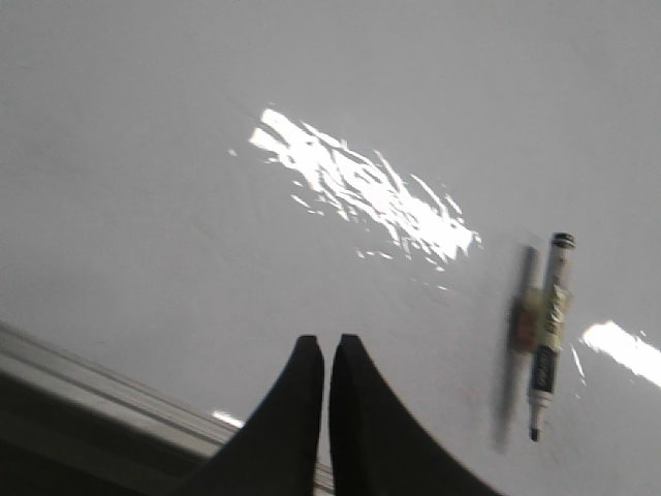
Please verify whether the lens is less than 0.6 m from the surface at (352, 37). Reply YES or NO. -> YES
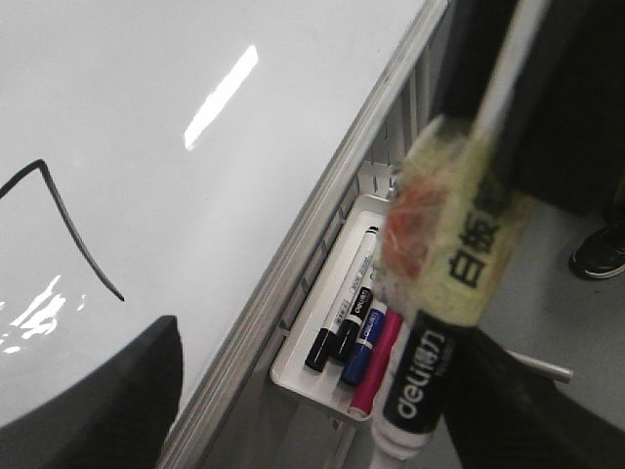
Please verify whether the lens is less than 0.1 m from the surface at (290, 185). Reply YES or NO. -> NO
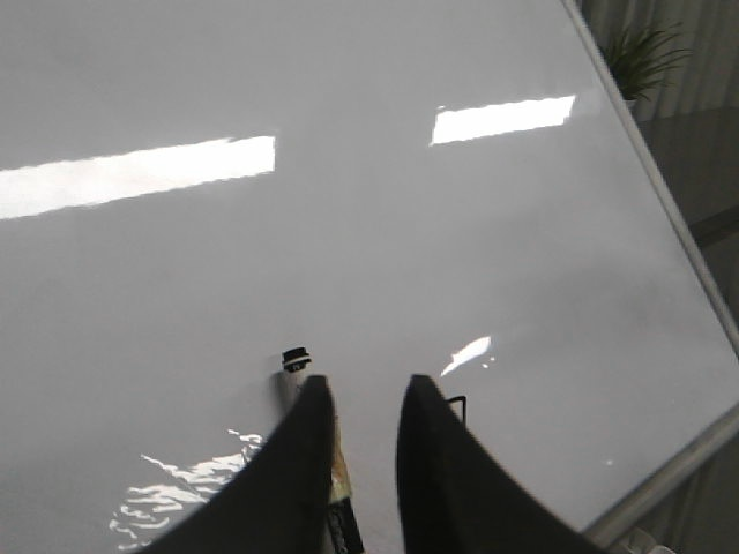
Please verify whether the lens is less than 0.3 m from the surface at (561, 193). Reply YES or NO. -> NO
